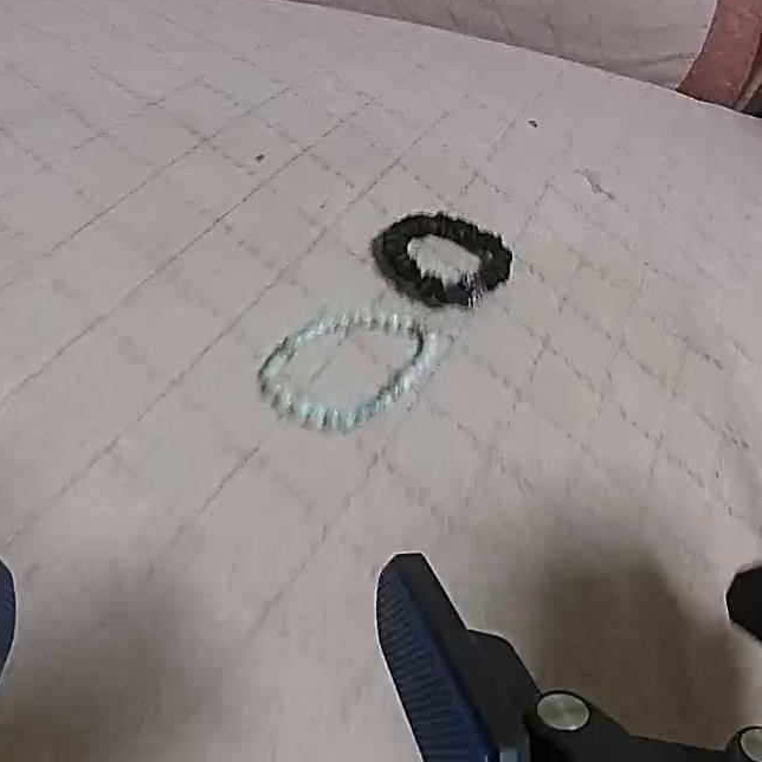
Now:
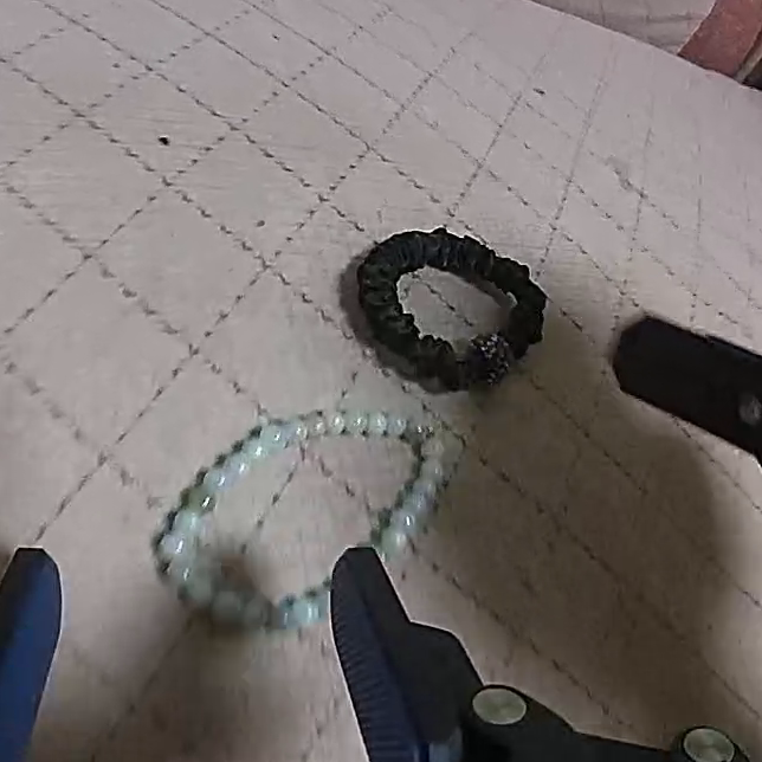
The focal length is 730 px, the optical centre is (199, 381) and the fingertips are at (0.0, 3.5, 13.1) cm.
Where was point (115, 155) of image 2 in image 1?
[229, 165]
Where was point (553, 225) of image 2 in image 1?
[529, 212]
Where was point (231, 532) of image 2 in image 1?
[302, 372]
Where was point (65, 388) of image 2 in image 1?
[205, 291]
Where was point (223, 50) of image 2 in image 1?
[298, 99]
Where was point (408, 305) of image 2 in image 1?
[414, 256]
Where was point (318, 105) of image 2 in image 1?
[363, 135]
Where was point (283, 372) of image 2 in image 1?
[336, 288]
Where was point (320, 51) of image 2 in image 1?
[367, 98]
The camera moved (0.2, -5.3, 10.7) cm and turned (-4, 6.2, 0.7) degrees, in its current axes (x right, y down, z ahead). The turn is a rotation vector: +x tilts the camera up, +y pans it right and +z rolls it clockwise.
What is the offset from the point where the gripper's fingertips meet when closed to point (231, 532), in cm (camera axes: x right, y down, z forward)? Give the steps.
Match in image 1: (302, 372)
Lens distortion: small
Without the rotation = (302, 372) rotated by (4, -6.2, -0.7) degrees = (222, 320)
Disparity in y = 320 - 532 = -212 px
Pixels from centre = 320 - 381 = -61 px
Depth = (focal length × move down - pixels from centre × move ahead) / disparity = (730 × (-5.3) - (-61) × 10.7) / (-212) = (-3869 - (-652.7)) / (-212) = -3216.3 / (-212) = 15.2 cm
Right of the camera = (x - centre x) × depth / focal length = (231 - 199) × 15.2 / 730 = 0.7 cm
Down from the camera = (y - centre y) × depth / focal length = (532 - 381) × 15.2 / 730 = 3.1 cm
From the fingertips = (right, down, depth) - fingertips = (0.7, 3.1, 15.2) - (0.0, 3.5, 13.1) = (0.7, -0.4, 2.1) cm
Would the fingertips close on that exact spot? no
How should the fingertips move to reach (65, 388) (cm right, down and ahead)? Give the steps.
Match in image 1: (205, 291)
Lens distortion: small
Without the rotation = (205, 291) rotated by (4, -6.2, -0.7) degrees = (124, 239)
Disparity in y = 239 - 388 = -149 px
Pixels from centre = 239 - 381 = -142 px
Depth = (focal length × move down - pixels from centre × move ahead) / disparity = (730 × (-5.3) - (-142) × 10.7) / (-149) = (-3869 - (-1519.4)) / (-149) = -2349.6 / (-149) = 15.8 cm
Right of the camera = (x - centre x) × depth / focal length = (65 - 199) × 15.8 / 730 = -2.9 cm
Down from the camera = (y - centre y) × depth / focal length = (388 - 381) × 15.8 / 730 = 0.2 cm
From the fingertips = (right, down, depth) - fingertips = (-2.9, 0.2, 15.8) - (0.0, 3.5, 13.1) = (-2.9, -3.3, 2.7) cm
Would the fingertips close on that exact spot? no
